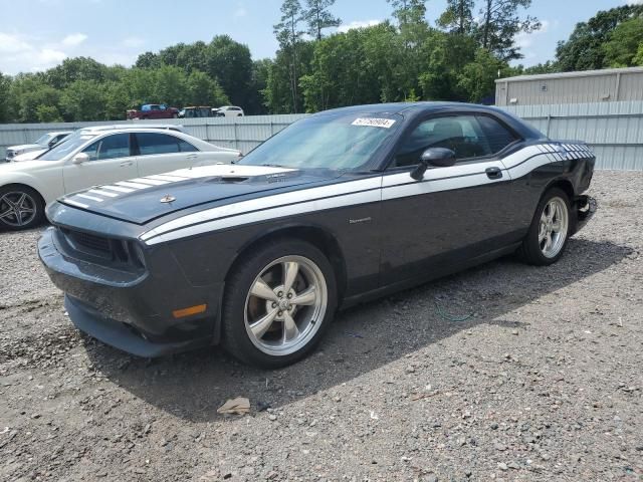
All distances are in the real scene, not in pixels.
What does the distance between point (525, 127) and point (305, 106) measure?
60296 mm

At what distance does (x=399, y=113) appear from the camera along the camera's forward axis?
13.3ft

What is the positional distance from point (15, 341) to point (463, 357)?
122 inches

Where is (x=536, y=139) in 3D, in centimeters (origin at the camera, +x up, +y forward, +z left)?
(99, 510, -208)

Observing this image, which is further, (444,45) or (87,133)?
(444,45)

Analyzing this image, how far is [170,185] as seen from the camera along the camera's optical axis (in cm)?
345

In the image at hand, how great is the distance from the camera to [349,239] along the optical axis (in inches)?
135

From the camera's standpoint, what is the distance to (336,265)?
3459 mm

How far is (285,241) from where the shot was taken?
3.14 metres

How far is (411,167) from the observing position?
3.85 m

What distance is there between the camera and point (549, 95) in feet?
82.9

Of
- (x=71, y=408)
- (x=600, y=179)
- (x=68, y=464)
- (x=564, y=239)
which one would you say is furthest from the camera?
(x=600, y=179)

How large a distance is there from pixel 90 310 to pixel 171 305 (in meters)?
0.68

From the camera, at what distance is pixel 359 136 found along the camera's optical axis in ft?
13.1

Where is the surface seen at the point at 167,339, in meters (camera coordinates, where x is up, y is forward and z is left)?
(-0.53, 2.81, 0.82)

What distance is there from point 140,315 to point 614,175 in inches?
470

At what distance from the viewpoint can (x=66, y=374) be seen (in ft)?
10.7

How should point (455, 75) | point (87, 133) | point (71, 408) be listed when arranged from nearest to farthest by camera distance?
point (71, 408)
point (87, 133)
point (455, 75)

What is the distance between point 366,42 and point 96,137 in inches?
1994

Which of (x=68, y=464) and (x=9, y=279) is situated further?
(x=9, y=279)

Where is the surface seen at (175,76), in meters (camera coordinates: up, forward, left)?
(22.51, 72.06, 20.03)

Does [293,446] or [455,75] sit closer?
[293,446]

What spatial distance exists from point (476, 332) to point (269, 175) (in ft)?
5.99
